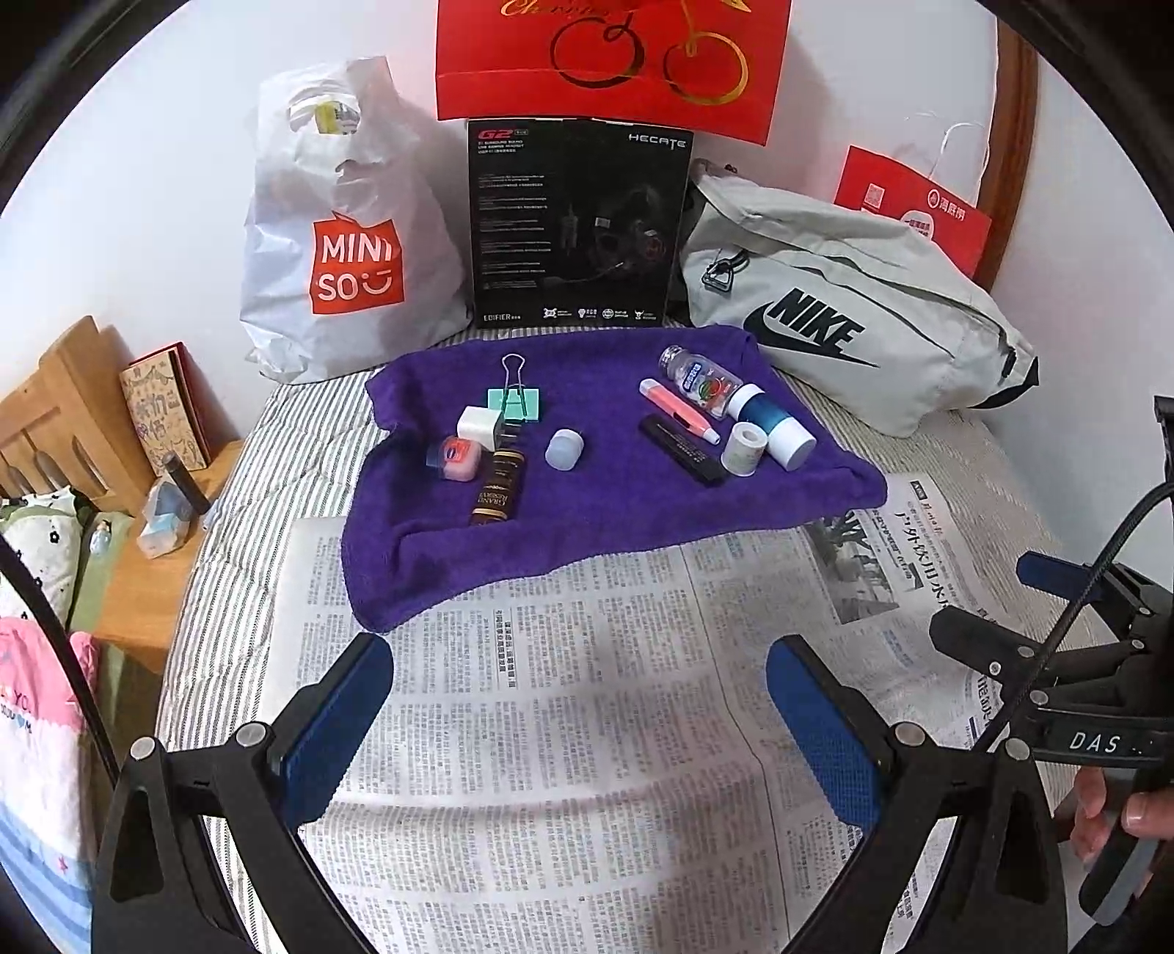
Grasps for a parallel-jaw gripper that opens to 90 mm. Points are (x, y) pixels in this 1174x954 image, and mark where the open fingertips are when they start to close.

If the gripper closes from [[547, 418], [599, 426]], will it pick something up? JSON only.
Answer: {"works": false, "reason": "misses"}

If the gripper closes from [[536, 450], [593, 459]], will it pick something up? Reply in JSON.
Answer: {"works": true}

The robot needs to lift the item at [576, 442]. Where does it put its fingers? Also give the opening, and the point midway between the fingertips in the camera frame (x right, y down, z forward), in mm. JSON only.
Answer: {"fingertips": [[536, 451], [593, 462]], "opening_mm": 43, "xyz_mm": [-12, -38, 324]}

